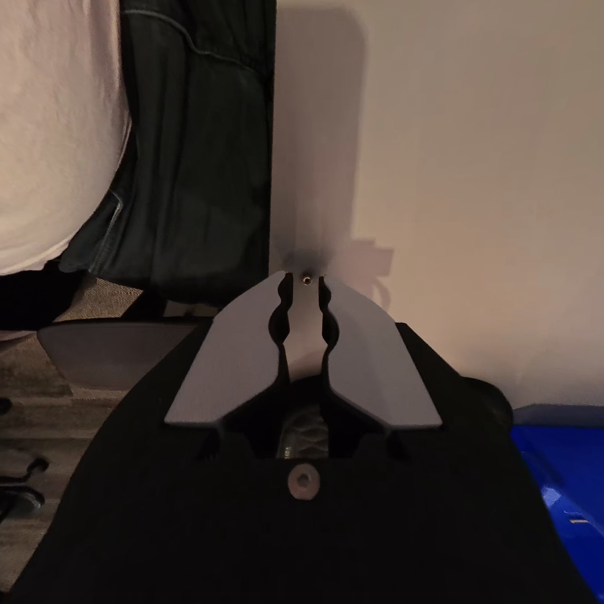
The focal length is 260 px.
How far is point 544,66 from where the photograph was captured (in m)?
0.11

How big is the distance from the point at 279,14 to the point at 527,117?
112 millimetres

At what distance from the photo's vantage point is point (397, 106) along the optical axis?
0.365 feet

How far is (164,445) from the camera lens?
58mm

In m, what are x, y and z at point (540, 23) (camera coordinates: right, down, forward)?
(0.093, -0.108, 0.100)

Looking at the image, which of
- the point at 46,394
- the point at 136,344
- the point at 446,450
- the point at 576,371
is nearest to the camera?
the point at 446,450

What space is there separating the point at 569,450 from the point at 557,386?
46 millimetres

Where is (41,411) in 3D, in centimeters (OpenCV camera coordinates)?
(-106.5, 45.0, 110.8)

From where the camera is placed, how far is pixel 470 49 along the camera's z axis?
0.10 meters

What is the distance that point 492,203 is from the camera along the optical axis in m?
0.13

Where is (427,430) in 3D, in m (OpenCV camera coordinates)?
(0.029, 0.030, 0.062)

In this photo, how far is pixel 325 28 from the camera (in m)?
0.10

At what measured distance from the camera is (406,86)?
10.8 cm

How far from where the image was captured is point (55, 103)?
0.464ft

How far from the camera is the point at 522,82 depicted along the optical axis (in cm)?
10.8

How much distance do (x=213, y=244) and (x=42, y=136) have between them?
0.13 meters

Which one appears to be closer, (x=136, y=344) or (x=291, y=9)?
(x=291, y=9)

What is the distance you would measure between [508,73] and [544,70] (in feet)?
0.05

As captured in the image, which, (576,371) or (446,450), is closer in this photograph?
(446,450)

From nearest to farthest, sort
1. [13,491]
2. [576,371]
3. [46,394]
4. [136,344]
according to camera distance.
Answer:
[576,371]
[136,344]
[46,394]
[13,491]

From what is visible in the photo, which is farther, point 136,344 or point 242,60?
point 136,344

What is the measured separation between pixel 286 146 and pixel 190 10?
166mm

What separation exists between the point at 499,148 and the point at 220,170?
19.8 centimetres
